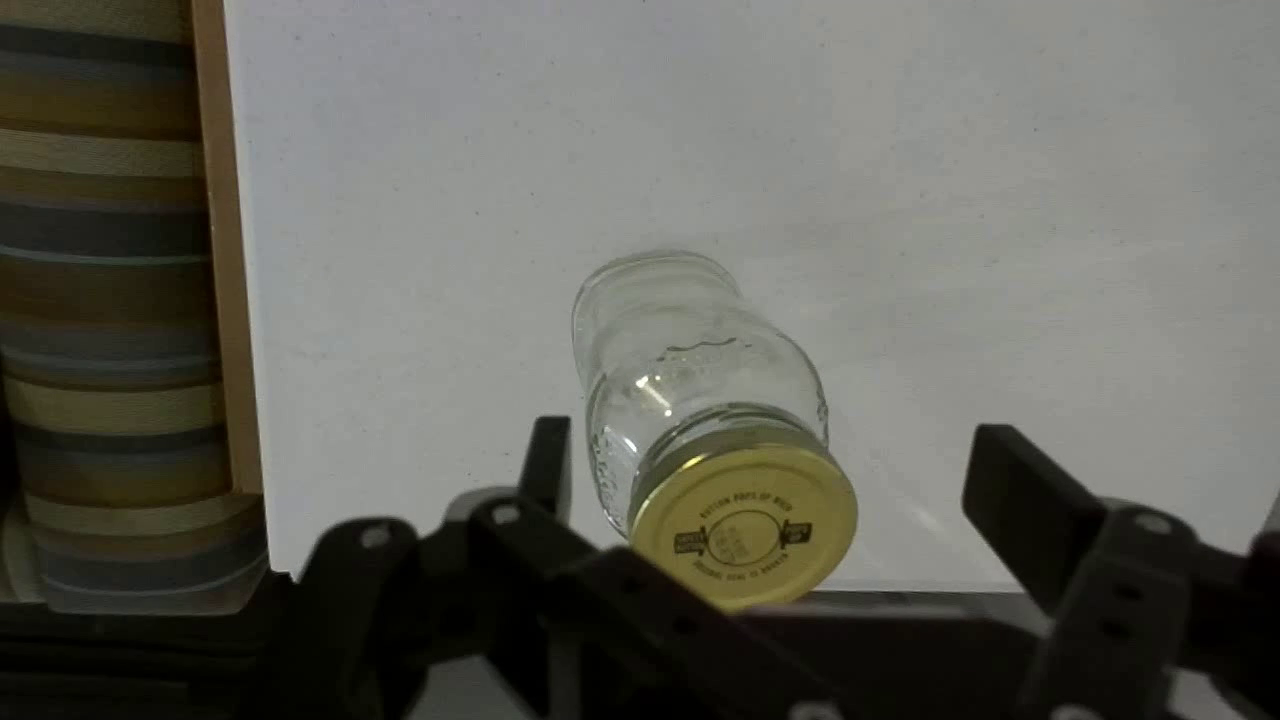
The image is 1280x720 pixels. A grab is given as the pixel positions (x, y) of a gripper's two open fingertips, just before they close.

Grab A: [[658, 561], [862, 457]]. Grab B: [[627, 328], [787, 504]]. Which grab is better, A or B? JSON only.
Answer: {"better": "A", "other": "finger_hits_object"}

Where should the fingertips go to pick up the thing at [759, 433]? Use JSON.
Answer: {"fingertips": [[581, 518], [846, 406]]}

